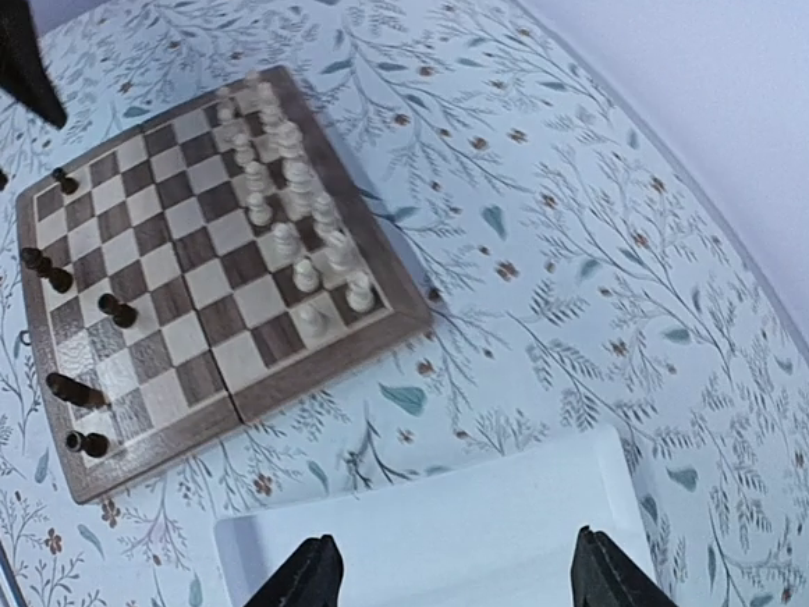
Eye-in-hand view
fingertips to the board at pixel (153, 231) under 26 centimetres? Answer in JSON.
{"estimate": false}
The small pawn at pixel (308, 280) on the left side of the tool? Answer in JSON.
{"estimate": true}
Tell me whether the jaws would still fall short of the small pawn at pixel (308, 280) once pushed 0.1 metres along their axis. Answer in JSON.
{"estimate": true}
